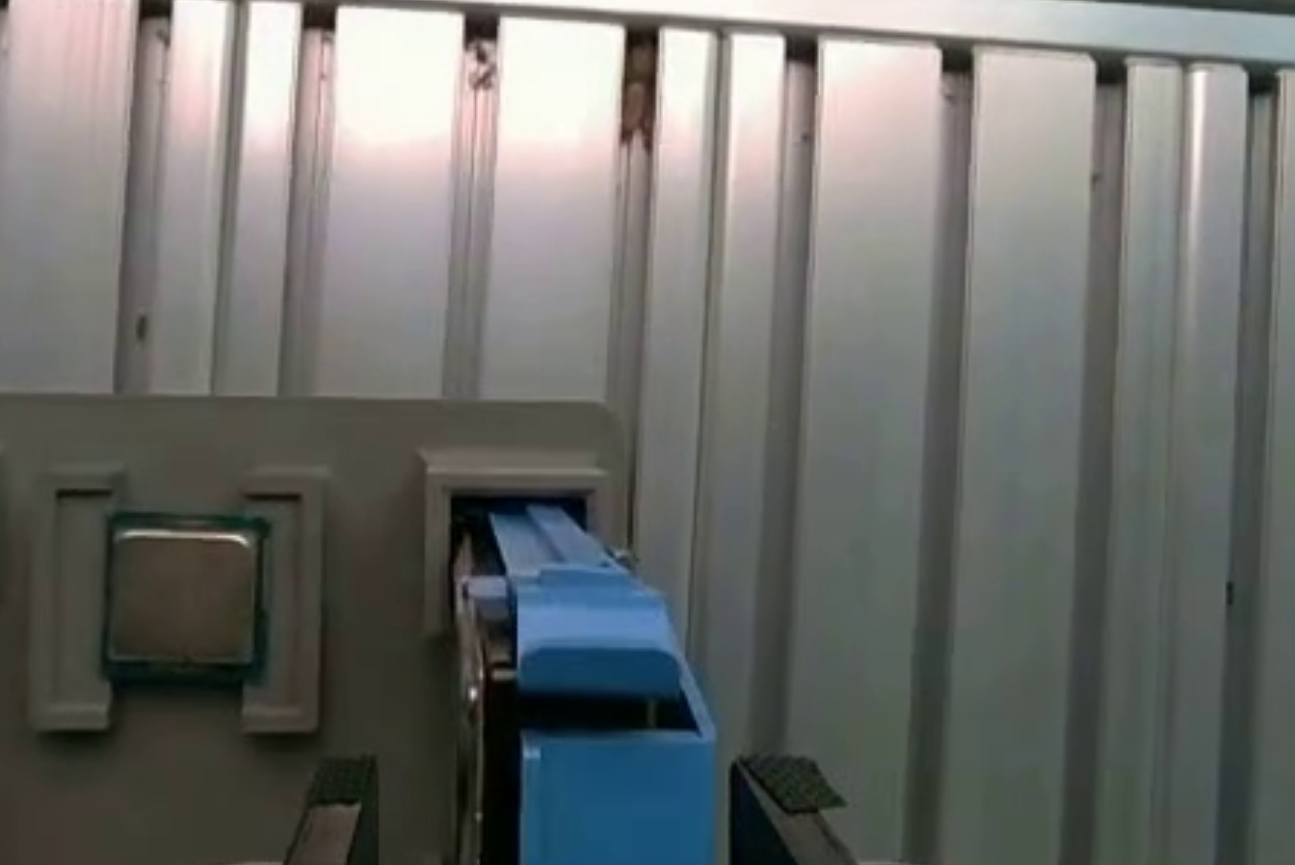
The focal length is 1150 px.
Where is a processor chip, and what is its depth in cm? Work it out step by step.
Position in the image: (180, 600)
Edge pixels: (183, 679), (188, 517)
Apparent size = sqrt((188 - 183)**2 + (679 - 517)**2) = 162 px
True size ~ 3.6 cm
Depth = focal length * true size / apparent size = 1150 * 3.6 / 162 = 25.6 cm
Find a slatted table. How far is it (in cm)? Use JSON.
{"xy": [958, 380], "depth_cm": 28.7}
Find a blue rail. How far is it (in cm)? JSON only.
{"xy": [582, 658], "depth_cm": 11.7}
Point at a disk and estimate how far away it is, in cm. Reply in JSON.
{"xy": [599, 797], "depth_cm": 11.9}
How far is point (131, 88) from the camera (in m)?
0.281
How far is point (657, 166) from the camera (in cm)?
28.5
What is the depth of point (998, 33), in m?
0.289
